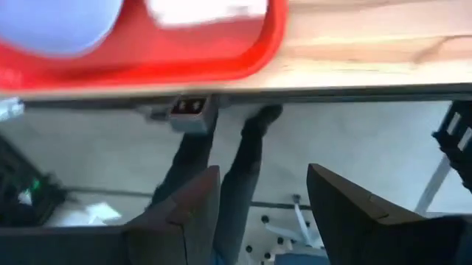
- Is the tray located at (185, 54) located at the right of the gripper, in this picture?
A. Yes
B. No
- B.
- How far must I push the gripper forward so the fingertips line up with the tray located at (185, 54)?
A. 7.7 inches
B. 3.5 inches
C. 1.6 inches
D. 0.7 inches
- A.
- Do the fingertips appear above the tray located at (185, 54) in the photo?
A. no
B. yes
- A.
